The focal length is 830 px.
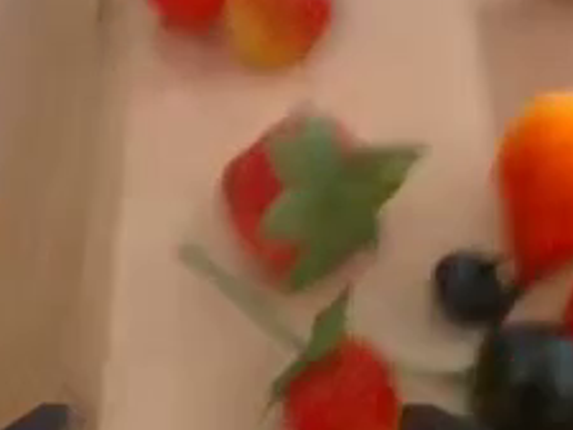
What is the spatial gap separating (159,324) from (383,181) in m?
0.056

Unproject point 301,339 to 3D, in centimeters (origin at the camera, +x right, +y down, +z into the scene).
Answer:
(0.3, 2.7, 17.6)

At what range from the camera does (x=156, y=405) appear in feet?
0.554

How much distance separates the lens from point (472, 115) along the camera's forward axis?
0.674 ft

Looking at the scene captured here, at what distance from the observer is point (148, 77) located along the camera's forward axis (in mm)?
215

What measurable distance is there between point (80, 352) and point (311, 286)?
0.053 m

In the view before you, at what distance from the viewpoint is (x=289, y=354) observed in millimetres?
174

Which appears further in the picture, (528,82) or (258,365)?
(528,82)

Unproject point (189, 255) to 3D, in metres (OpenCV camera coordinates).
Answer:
(-0.023, 0.009, 0.188)

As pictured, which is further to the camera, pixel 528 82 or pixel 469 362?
pixel 528 82

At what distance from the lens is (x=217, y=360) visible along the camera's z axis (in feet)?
0.571

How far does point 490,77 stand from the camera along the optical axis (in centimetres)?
21.1

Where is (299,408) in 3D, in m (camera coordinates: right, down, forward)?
(0.002, 0.036, 0.152)

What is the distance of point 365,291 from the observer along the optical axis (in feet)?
0.596

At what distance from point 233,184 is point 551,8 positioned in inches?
3.83

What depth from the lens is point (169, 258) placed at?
7.38 inches

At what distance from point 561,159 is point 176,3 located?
10.1cm

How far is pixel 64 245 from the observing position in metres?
0.190

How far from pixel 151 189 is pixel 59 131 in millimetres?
31

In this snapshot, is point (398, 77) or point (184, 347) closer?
point (184, 347)

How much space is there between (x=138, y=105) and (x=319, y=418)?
0.098m
